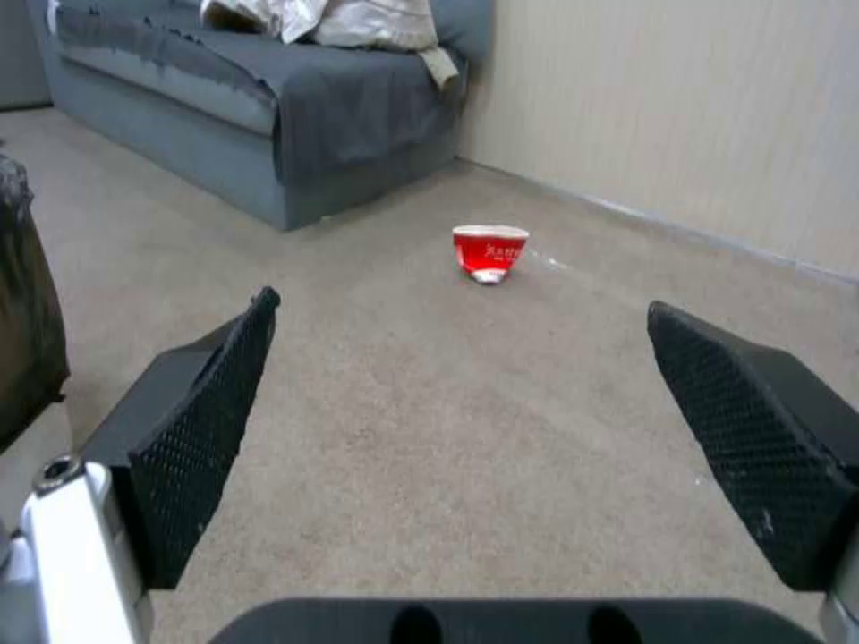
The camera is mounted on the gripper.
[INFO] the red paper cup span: 13 centimetres
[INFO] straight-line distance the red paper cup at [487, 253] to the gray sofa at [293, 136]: 44 centimetres
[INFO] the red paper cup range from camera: 90 centimetres
